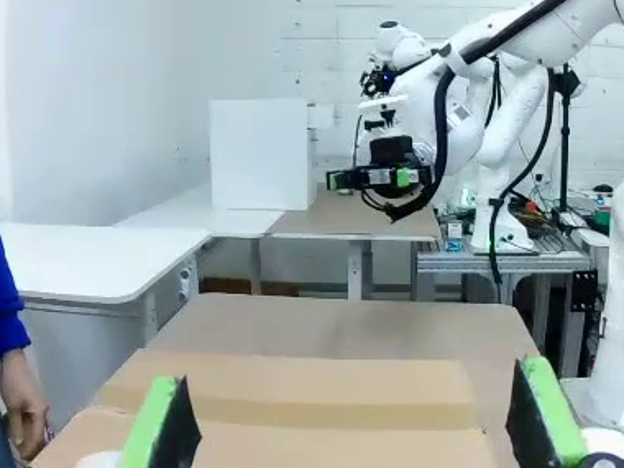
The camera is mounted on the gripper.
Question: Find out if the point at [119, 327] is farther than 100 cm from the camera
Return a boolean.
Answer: True

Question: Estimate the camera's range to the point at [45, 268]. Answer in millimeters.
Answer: 1259 mm

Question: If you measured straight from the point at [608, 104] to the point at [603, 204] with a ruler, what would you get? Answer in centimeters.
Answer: 88.9 cm

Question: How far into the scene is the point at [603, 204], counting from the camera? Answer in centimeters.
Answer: 232.1 cm

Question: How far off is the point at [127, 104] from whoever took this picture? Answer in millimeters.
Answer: 2565 mm

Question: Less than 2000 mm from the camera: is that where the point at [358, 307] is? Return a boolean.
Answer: True

